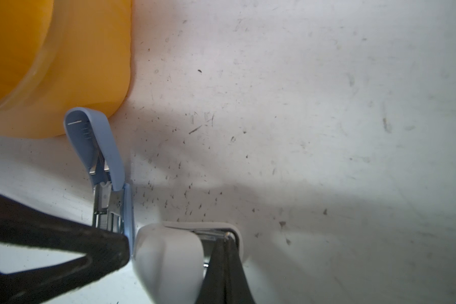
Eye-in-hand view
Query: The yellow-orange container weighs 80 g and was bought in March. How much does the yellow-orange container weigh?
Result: 80 g
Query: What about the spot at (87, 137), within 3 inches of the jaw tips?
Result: no
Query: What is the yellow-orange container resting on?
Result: The yellow-orange container is on a white, marked surface.
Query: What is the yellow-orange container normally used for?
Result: Storage
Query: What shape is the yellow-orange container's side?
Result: Curved and rounded
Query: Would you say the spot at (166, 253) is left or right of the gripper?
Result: Left, judging by the image.
